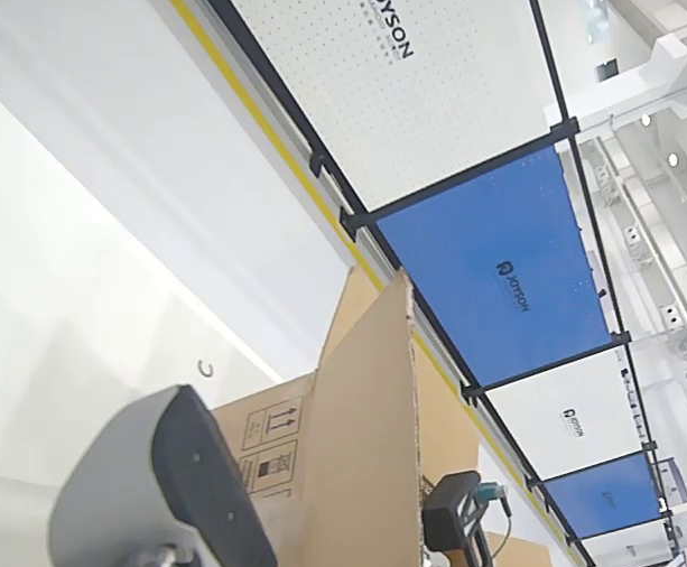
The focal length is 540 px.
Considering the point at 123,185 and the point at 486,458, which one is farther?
the point at 486,458

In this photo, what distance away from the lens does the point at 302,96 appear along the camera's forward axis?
2559mm

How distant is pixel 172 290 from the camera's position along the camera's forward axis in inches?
22.56

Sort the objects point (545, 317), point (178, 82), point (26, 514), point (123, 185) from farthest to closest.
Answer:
point (545, 317), point (178, 82), point (123, 185), point (26, 514)

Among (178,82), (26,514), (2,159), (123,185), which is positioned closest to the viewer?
(26,514)

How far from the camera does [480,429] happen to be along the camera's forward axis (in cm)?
362.0

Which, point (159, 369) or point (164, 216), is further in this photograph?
point (164, 216)

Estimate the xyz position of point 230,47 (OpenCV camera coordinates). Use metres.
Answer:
(-0.430, -0.918, 2.489)

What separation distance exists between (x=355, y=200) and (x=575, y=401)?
2.168 meters

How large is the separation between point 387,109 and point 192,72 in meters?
0.803

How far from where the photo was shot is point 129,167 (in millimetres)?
1662

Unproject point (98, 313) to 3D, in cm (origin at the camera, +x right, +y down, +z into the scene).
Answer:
(-19.6, 2.7, 48.6)

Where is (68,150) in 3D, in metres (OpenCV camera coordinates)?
(-0.631, -0.297, 1.488)

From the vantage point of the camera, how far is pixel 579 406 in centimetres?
364.3

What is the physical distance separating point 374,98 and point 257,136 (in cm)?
53.2

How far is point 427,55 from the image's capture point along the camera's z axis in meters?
2.398

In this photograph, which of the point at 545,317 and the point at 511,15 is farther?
the point at 545,317

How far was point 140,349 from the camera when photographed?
505 millimetres

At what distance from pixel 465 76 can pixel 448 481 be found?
7.661 ft

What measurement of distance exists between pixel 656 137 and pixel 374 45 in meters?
7.116

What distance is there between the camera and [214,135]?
2.122m

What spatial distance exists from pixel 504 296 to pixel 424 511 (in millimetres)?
2913

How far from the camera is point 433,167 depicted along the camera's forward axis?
8.879 ft
